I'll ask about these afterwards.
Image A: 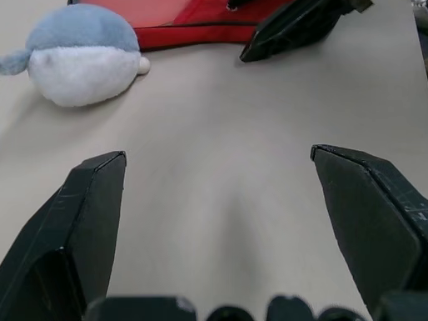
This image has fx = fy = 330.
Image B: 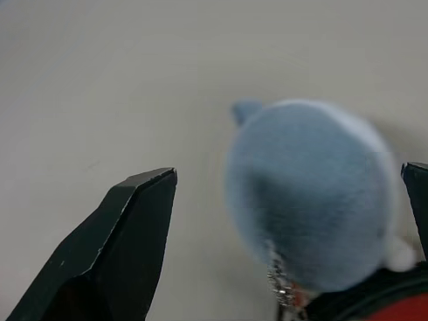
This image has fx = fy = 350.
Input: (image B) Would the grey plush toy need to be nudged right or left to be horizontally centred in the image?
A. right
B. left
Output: B
